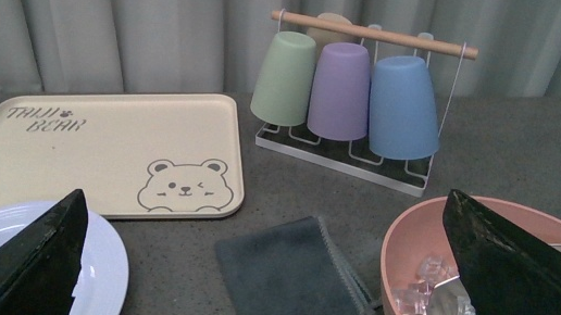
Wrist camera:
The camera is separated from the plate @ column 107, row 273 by 404 mm.
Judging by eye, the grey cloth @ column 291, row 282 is 416 mm from the camera.
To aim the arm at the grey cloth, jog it 60 mm right and 289 mm down.
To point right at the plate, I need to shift 115 mm left and 271 mm down.
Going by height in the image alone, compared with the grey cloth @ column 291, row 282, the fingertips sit higher.
